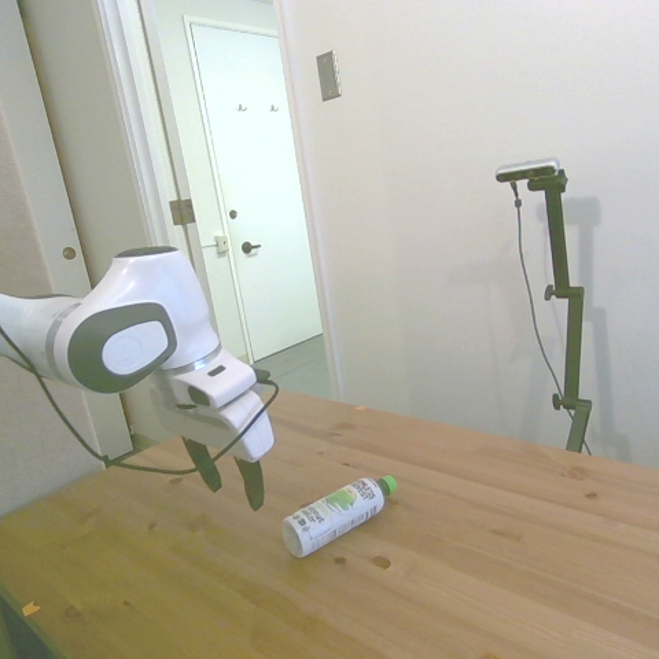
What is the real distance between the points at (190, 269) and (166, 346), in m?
0.094
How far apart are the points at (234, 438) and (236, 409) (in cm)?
4.6
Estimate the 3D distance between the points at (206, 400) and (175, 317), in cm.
9.7
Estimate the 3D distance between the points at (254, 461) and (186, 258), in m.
0.261
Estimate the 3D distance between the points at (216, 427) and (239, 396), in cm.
6.1
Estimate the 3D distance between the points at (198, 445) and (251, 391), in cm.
15.7
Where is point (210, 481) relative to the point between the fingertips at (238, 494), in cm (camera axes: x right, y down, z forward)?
-4.1, -1.5, 1.2
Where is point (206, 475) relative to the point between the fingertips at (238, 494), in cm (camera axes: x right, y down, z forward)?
-4.6, -2.3, 1.0
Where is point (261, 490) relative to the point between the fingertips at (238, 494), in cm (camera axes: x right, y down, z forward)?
3.8, -1.6, -3.6
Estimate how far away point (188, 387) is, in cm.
61.1
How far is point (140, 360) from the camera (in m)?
0.549
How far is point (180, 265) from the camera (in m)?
0.596
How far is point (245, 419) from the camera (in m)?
0.609
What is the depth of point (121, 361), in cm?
53.5
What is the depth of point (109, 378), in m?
0.532
